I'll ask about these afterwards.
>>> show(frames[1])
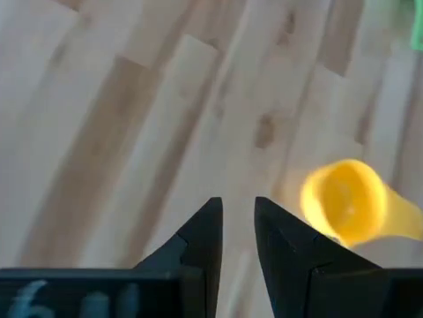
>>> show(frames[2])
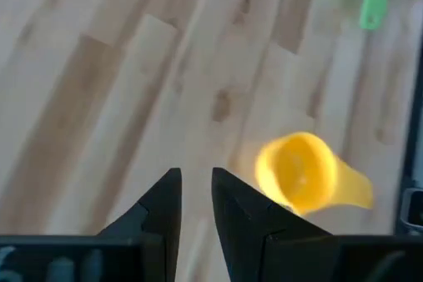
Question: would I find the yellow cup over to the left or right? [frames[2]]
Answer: Right

